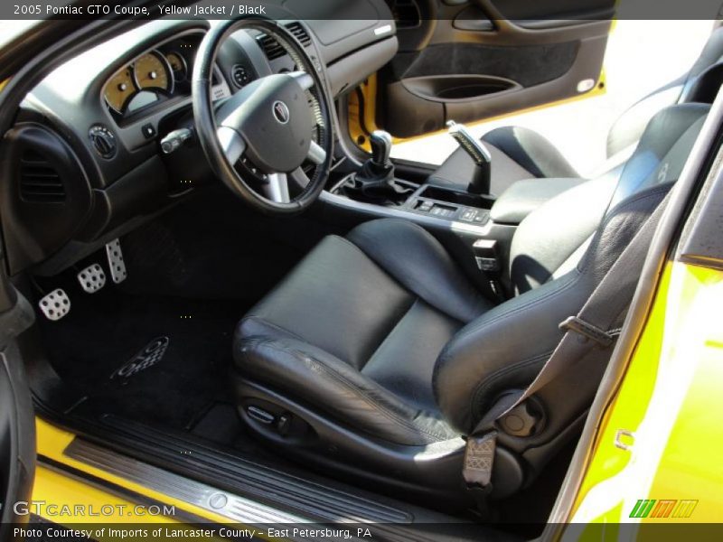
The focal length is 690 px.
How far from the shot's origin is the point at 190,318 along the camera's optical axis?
2174 mm

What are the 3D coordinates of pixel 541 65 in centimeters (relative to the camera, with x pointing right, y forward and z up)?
(75, 286, 86)

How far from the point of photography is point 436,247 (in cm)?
182

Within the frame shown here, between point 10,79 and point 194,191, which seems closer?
point 10,79

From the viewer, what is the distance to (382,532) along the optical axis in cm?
125

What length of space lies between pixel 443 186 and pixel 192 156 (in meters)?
0.83

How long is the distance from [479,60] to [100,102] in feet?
5.85

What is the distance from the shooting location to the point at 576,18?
111 inches

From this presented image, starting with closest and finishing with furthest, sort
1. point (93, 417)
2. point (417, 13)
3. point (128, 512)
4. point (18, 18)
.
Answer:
point (18, 18)
point (128, 512)
point (93, 417)
point (417, 13)

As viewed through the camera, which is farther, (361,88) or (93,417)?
(361,88)

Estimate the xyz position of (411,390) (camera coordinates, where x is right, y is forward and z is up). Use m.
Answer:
(0.11, 1.46, -0.26)

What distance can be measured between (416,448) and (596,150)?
7.26 ft

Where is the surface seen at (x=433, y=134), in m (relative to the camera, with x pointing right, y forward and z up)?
(0.31, 2.95, 0.59)

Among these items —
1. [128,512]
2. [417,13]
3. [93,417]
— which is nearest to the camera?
[128,512]

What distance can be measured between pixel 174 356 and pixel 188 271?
31 cm

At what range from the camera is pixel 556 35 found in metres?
2.80

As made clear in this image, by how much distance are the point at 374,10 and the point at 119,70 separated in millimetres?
1294

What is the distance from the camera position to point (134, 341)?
2055mm

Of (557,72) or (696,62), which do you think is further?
(557,72)

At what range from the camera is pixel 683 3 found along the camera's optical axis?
3.21m

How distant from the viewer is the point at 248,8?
6.02 feet

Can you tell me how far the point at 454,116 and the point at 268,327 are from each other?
5.75 ft

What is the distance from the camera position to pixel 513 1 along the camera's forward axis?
9.02 feet
